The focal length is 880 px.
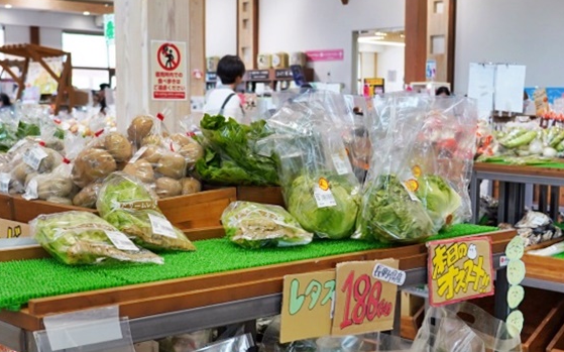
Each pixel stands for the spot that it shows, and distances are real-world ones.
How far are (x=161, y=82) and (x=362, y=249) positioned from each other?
162cm

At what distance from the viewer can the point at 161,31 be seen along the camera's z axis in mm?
3057

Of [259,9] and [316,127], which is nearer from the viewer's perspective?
[316,127]

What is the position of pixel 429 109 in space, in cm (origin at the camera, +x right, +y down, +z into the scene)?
(33, -15, 197)

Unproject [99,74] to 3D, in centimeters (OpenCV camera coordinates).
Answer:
(-413, -229, 2051)

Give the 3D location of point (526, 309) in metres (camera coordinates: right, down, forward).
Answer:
(1.30, 0.71, 4.62)

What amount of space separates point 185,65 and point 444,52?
11.1m

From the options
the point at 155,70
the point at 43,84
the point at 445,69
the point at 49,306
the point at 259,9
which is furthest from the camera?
the point at 259,9

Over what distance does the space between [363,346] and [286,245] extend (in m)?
0.34

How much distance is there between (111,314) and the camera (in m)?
1.26

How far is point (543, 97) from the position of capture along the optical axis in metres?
7.27

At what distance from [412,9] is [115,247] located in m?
8.92

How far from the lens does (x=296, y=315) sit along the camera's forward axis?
150cm

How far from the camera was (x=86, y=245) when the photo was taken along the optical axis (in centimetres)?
144

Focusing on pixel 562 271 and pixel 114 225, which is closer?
pixel 114 225

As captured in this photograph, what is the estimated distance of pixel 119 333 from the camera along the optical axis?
125cm

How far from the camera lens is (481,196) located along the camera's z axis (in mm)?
5501

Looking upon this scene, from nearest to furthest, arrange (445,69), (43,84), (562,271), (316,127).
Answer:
(316,127) → (562,271) → (43,84) → (445,69)

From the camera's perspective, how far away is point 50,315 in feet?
3.94

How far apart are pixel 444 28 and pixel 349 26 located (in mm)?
2129

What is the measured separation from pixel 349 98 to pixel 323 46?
13.9 m

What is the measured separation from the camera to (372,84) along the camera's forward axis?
13.0 meters

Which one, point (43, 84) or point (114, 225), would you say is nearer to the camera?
point (114, 225)
